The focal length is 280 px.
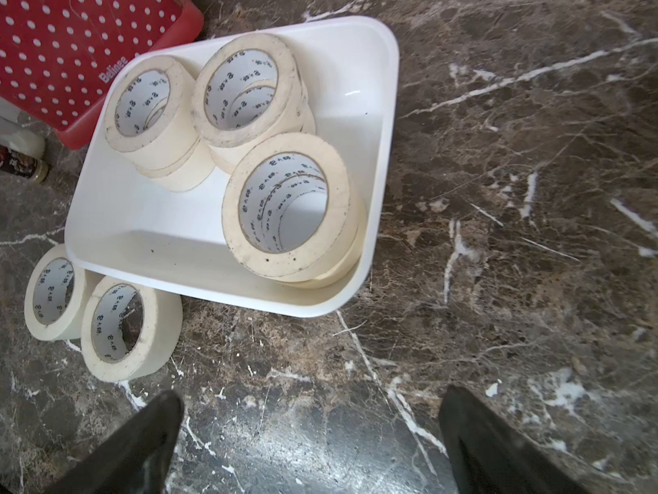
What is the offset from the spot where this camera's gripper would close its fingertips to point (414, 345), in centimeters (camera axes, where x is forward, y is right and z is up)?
(14.9, 7.8, -2.9)

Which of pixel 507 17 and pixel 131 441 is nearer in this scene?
pixel 131 441

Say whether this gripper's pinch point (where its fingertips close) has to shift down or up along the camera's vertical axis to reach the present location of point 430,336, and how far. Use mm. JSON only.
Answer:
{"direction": "down", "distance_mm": 22}

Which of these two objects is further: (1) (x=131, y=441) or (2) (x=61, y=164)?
(2) (x=61, y=164)

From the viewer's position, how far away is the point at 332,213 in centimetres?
20.7

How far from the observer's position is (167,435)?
84 mm

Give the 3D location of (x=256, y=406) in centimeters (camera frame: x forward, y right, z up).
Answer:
(27.1, -7.3, -14.7)

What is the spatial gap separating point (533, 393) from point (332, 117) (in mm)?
297

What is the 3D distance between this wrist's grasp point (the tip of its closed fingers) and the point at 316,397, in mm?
181

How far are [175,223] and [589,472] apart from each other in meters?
0.437

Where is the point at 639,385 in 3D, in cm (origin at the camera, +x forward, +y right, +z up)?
(20.3, 21.2, -8.8)

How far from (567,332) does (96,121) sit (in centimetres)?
59.6

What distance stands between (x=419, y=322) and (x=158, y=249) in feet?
1.050

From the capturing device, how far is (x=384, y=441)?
23.6 cm

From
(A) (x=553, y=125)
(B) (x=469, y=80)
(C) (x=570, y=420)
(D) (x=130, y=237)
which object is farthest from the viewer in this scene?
(D) (x=130, y=237)

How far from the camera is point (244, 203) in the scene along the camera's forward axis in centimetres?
23.9

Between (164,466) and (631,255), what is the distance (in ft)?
1.024

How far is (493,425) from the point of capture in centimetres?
7.7

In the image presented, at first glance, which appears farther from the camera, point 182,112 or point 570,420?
point 182,112

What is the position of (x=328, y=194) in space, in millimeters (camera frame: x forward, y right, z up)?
(211, -1, 37)

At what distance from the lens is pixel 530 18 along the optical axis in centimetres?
27.7

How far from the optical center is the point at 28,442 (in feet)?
1.129

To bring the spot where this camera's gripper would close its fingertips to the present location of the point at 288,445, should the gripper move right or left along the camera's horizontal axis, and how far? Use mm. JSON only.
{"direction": "left", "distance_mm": 33}

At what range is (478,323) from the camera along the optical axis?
23.6 centimetres

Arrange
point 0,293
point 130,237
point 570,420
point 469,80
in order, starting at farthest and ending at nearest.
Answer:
point 0,293, point 130,237, point 469,80, point 570,420

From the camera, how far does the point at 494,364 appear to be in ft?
0.745

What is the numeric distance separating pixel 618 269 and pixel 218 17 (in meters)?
0.547
